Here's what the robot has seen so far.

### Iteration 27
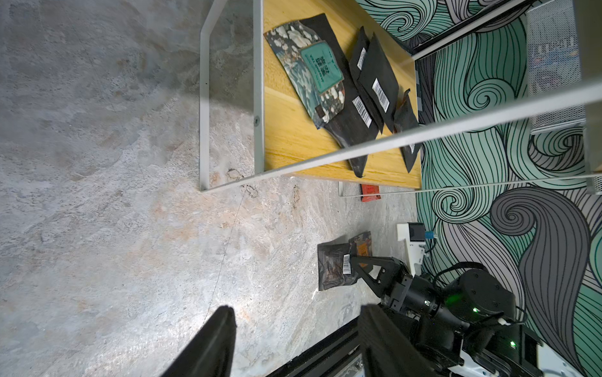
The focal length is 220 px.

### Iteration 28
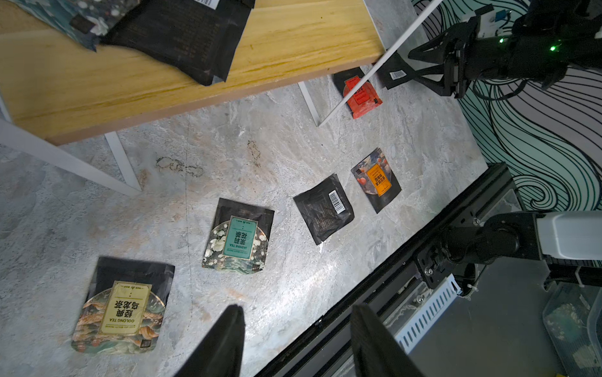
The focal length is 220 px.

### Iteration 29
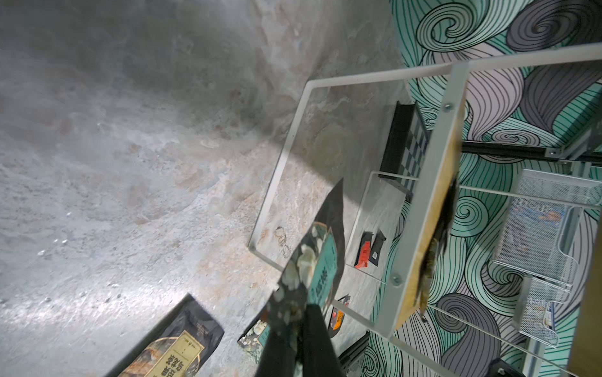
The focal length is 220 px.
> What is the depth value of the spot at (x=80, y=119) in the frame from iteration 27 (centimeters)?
The camera is 21.1 centimetres from the spot at (x=80, y=119) in the frame from iteration 27.
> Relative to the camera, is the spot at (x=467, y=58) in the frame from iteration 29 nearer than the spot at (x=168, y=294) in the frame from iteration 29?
No.
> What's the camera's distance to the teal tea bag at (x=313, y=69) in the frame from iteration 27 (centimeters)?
Looks like 18.4 centimetres.
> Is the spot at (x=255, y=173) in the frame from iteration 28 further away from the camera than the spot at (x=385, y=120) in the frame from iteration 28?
No.
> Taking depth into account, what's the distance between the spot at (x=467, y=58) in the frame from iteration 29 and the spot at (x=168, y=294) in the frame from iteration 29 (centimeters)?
Estimated: 68.6 centimetres.
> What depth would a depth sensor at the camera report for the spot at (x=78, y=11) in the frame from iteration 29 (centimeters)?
The spot at (x=78, y=11) in the frame from iteration 29 sits about 11.8 centimetres away.
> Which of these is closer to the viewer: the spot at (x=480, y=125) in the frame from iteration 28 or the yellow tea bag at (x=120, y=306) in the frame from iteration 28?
It's the yellow tea bag at (x=120, y=306) in the frame from iteration 28.
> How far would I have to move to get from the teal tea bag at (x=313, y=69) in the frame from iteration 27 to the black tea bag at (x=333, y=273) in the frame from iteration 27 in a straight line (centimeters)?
Straight line: 35.4 centimetres.
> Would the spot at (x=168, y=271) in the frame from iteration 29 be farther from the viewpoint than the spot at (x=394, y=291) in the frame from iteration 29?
Yes.
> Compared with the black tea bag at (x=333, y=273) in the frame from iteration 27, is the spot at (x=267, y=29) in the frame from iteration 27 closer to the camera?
Yes.
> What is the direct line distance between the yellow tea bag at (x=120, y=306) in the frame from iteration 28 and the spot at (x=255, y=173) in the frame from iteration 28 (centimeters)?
Straight line: 21.5 centimetres.
